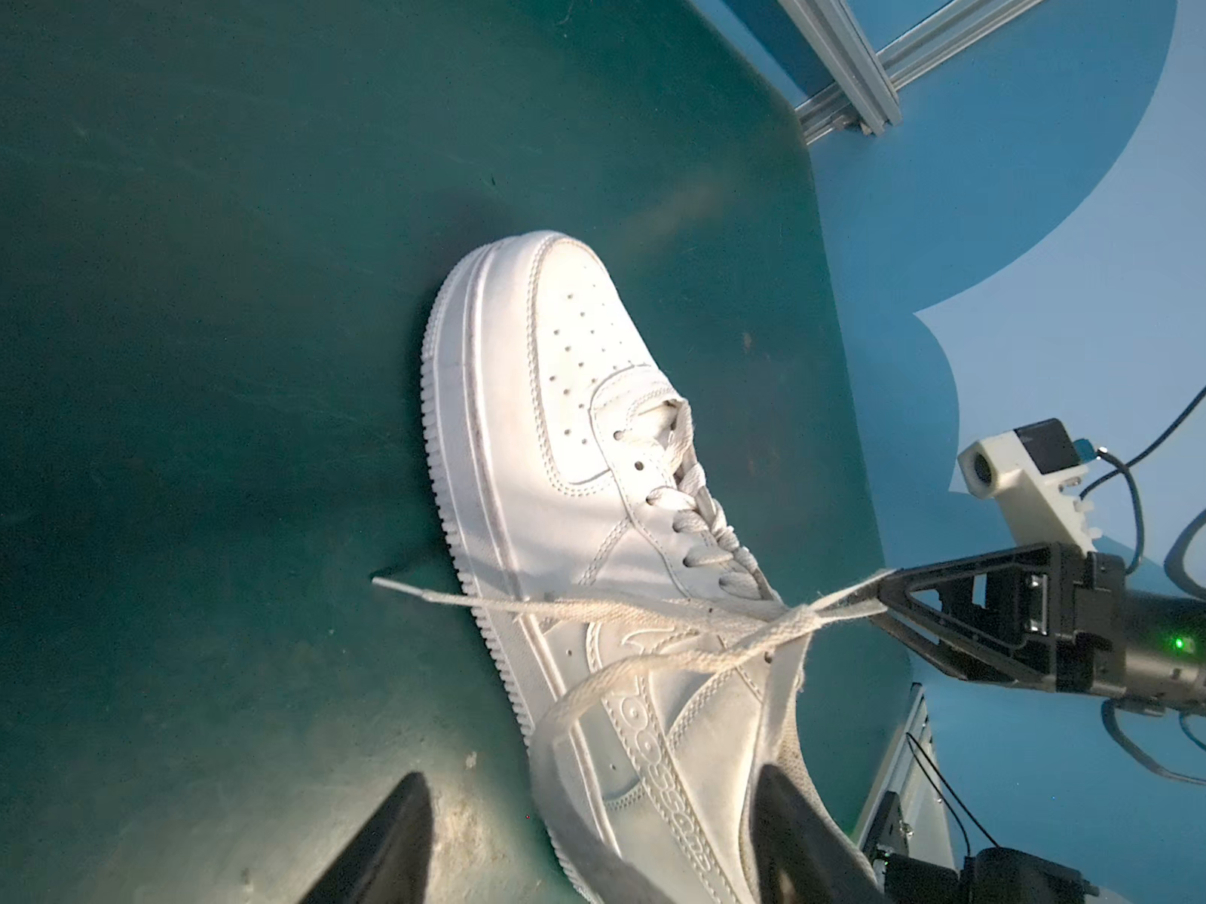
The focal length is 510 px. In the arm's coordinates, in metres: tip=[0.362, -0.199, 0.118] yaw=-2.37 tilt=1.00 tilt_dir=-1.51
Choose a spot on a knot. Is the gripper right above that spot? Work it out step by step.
Knot: at (803, 618)
Spot straight below the gripper: (349, 719)
Gap right in the picture ≈ 0.106 m
Gap up in the picture ≈ 0.029 m
Picture right, in the arm's axes = (cos(yaw), sin(yaw)) = (cos(-2.37), sin(-2.37)) = (-0.717, -0.697)
Picture up, in the arm's axes = (-sin(yaw), cos(yaw)) = (0.697, -0.717)
Move = gap right × picture right + gap up × picture up = 0.106 × (-0.717, -0.697) + 0.029 × (0.697, -0.717) = (-0.056, -0.095) m
Goal = tip + move = (0.362, -0.199) + (-0.056, -0.095) = (0.306, -0.294) m
Distance to move = √((-0.056)² + (-0.095)²) = 0.110 m
Lined up (within 0.02 m)? 0.110 ≥ 0.02, so no
